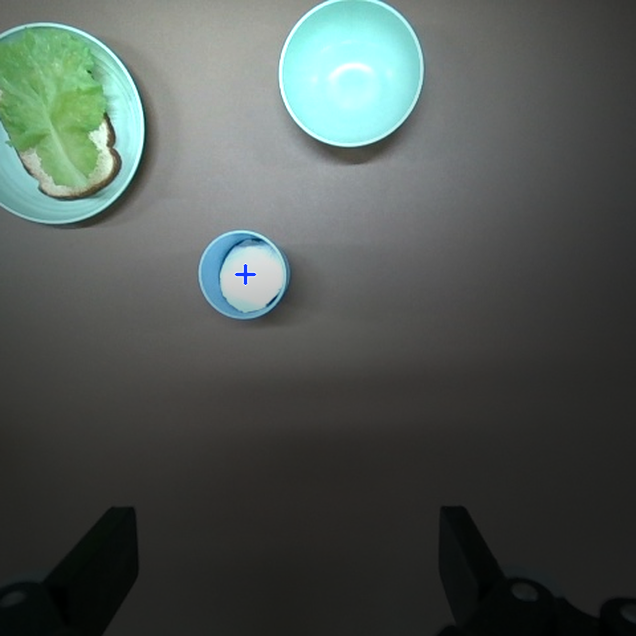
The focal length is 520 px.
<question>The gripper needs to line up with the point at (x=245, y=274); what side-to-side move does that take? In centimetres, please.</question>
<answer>7.3 cm to the left.</answer>
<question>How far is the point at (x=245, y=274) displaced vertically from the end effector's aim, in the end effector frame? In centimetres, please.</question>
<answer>8.0 cm up.</answer>
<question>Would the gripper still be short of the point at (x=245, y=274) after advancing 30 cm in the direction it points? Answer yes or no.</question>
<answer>Yes.</answer>
